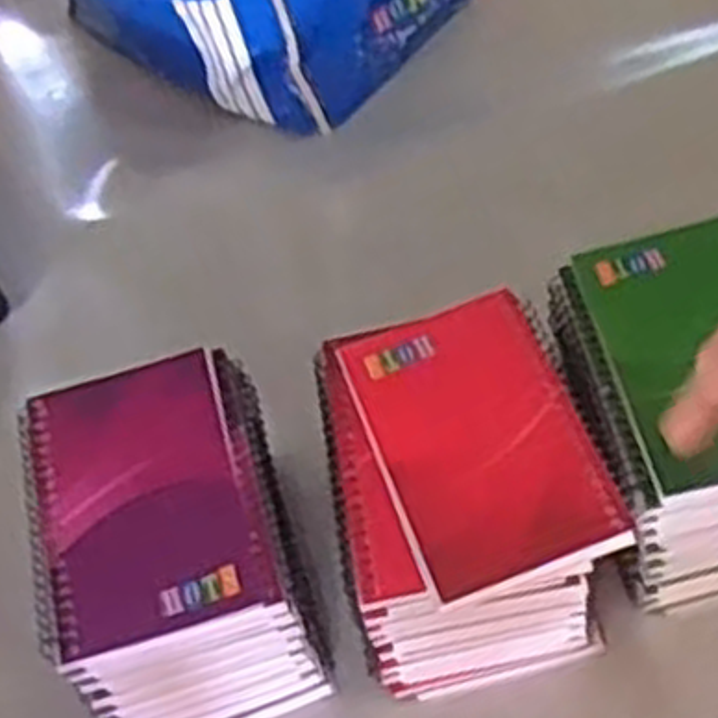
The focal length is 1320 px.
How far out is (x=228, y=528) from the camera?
0.523 metres

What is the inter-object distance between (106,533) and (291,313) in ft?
0.594

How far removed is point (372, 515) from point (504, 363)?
8.4 centimetres

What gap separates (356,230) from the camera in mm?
717

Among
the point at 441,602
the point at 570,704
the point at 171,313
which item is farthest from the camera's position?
the point at 171,313

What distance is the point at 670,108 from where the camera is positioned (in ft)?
2.420

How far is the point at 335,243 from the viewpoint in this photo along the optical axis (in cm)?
71.0

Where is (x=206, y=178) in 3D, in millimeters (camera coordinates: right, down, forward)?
(-82, -98, 735)

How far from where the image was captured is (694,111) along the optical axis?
0.731 meters

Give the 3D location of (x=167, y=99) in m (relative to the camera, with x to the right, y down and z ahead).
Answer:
(-0.112, -0.153, 0.797)

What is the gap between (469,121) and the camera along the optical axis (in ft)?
2.552

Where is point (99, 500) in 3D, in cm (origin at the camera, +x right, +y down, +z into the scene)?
(-10.3, 5.6, 53.7)

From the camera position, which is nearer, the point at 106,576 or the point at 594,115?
the point at 106,576

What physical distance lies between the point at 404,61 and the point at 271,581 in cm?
37.4

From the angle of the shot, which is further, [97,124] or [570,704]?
[97,124]

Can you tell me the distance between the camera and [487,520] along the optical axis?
506mm

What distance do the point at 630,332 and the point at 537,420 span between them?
5.7 centimetres

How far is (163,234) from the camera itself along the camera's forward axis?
0.699m

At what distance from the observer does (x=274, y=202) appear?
2.382 ft

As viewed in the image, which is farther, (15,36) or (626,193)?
(15,36)

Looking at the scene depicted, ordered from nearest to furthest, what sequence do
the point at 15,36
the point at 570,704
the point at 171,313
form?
the point at 570,704, the point at 171,313, the point at 15,36

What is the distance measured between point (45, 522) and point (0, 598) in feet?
0.309

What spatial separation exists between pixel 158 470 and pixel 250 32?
0.278 meters
